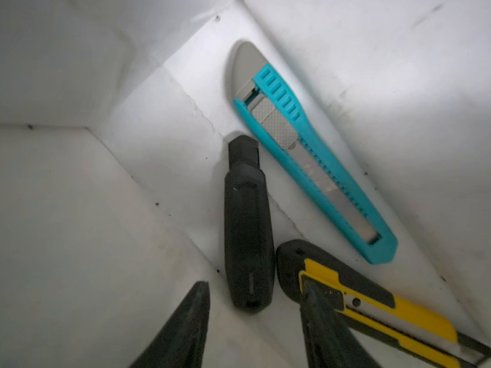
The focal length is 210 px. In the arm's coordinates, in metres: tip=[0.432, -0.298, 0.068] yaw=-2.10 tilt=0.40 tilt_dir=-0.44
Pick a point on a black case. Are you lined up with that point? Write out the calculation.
Black case: pixel (248, 231)
Going straight down, the gripper lands at: (258, 264)
Offset right in the image ≈ -0.006 m
Offset up in the image ≈ 0.020 m
Image right, in the arm's axes = (cos(yaw), sin(yaw)) = (cos(-2.10), sin(-2.10)) = (-0.505, -0.863)
Image up, in the arm's axes = (-sin(yaw), cos(yaw)) = (0.863, -0.505)
Move = offset right × image right + offset up × image up = -0.006 × (-0.505, -0.863) + 0.020 × (0.863, -0.505) = (0.020, -0.005) m
New position = tip + move = (0.432, -0.298) + (0.020, -0.005) = (0.452, -0.303) m
Length of the move = √(0.020² + (-0.005)²) = 0.021 m
Lined up (within 0.02 m)? 0.021 ≥ 0.02, so no
